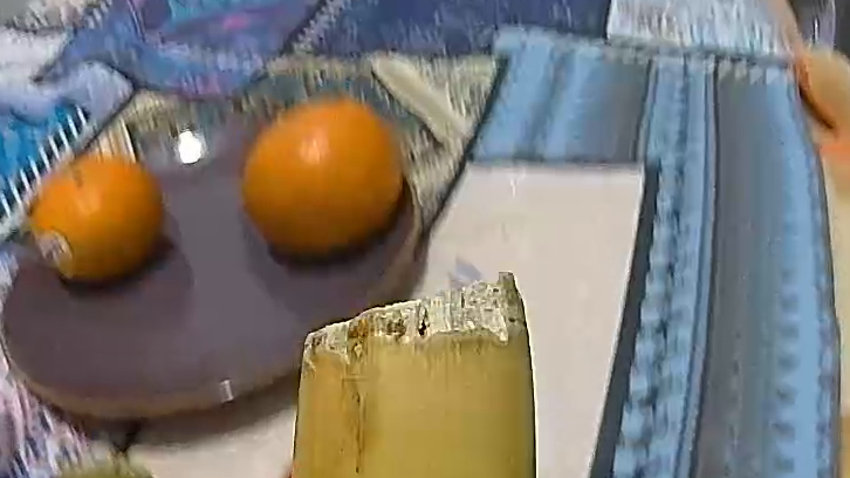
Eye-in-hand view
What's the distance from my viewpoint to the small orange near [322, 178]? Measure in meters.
0.274 m
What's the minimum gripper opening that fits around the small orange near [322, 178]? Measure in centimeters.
6.6 cm
